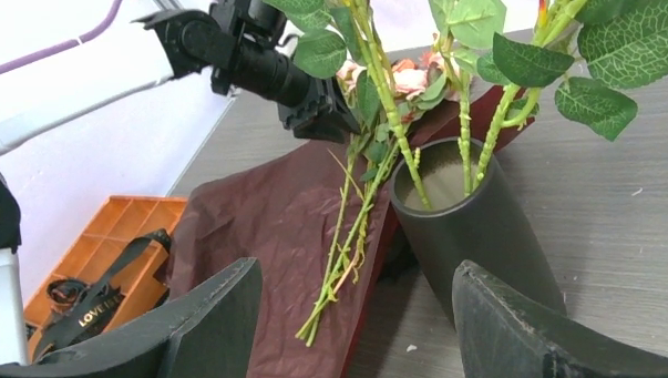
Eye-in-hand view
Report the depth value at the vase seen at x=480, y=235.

29.0 cm

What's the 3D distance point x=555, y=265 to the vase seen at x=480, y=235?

20.6 cm

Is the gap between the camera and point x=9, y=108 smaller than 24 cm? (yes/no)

no

